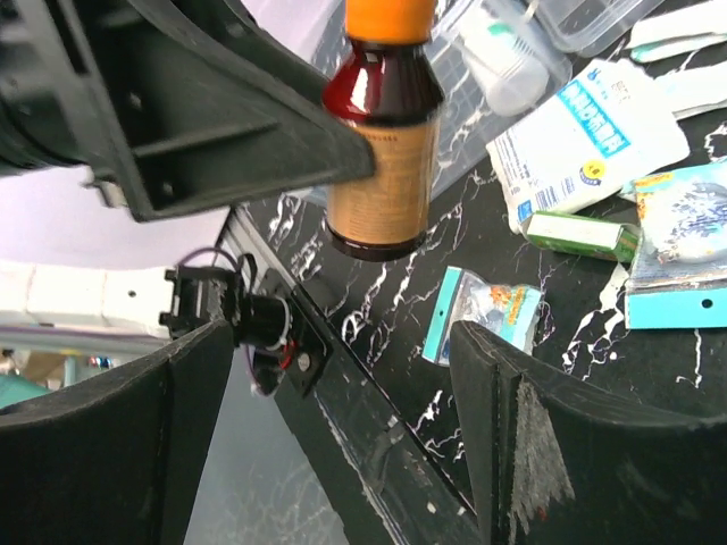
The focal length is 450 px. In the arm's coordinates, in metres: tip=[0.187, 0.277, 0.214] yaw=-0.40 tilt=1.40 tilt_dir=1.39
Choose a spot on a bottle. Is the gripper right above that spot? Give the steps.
Bottle: pixel (384, 91)
Spot straight below the gripper: (599, 386)
Offset right in the image ~ 0.037 m (measured parallel to the ground, though from here the point appears left of the landing spot)
Offset up in the image ~ 0.068 m
Image right, in the arm's axes = (cos(yaw), sin(yaw)) = (cos(-0.40), sin(-0.40)) = (0.921, -0.389)
Image up, in the arm's axes = (-sin(yaw), cos(yaw)) = (0.389, 0.921)
Move = offset right * image right + offset up * image up = 0.037 * (0.921, -0.389) + 0.068 * (0.389, 0.921) = (0.061, 0.048) m
Target = tip + move = (0.187, 0.277) + (0.061, 0.048) = (0.248, 0.325) m
Length of the move = sqrt(0.061**2 + 0.048**2) = 0.078 m
Lined up (within 0.02 m)? 0.078 >= 0.02, so no
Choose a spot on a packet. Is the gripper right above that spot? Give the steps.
Packet: pixel (506, 309)
Spot straight below the gripper: (599, 386)
Offset right in the image ~ -0.045 m
Offset up in the image ~ 0.058 m
Image right, in the arm's axes = (cos(yaw), sin(yaw)) = (cos(-0.40), sin(-0.40)) = (0.921, -0.389)
Image up, in the arm's axes = (-sin(yaw), cos(yaw)) = (0.389, 0.921)
Move = offset right * image right + offset up * image up = -0.045 * (0.921, -0.389) + 0.058 * (0.389, 0.921) = (-0.019, 0.071) m
Target = tip + move = (0.187, 0.277) + (-0.019, 0.071) = (0.168, 0.348) m
Length of the move = sqrt((-0.019)**2 + 0.071**2) = 0.073 m
Lined up (within 0.02 m)? 0.073 >= 0.02, so no
